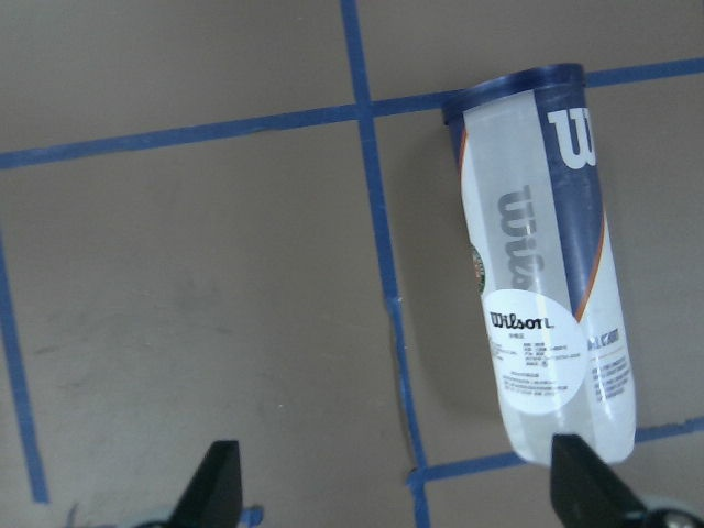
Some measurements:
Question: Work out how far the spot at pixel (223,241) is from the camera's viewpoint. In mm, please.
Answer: 322mm

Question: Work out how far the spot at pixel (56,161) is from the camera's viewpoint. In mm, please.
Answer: 313mm

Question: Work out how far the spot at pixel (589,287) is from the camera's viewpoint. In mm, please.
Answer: 270mm

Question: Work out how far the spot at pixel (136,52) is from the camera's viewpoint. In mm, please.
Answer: 312mm

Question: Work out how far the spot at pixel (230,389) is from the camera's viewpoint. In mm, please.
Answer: 327mm

